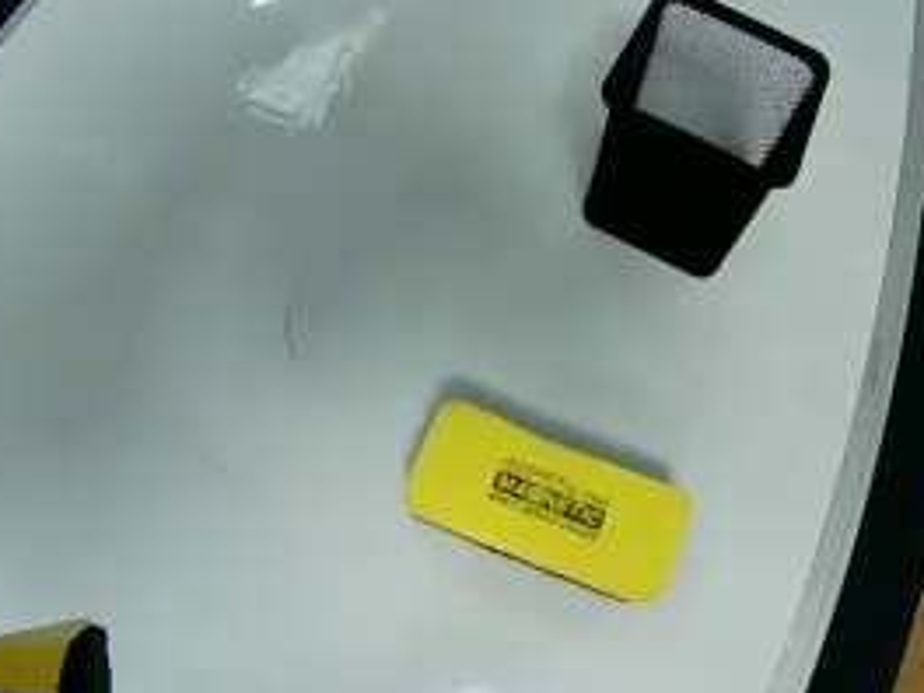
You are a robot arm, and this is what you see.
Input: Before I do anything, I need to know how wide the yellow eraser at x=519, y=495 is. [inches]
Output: 1.8
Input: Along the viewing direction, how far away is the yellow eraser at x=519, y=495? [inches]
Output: 11.0
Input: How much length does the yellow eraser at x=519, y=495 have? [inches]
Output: 4.2
